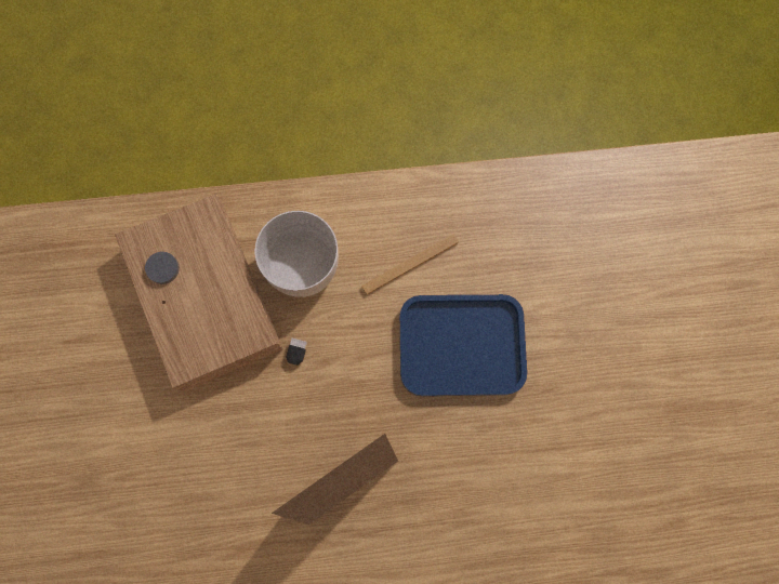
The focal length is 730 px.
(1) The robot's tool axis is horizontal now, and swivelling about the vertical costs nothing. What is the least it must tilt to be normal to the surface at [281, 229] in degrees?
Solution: 7°.
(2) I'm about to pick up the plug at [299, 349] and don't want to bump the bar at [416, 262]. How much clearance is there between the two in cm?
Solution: 9cm.
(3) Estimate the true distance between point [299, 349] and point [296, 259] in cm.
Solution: 12cm.
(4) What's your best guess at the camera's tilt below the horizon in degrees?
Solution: 77°.
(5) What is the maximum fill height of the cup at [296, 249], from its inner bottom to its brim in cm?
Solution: 7cm.
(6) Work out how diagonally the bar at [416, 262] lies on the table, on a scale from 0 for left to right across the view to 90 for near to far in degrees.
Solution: 30°.
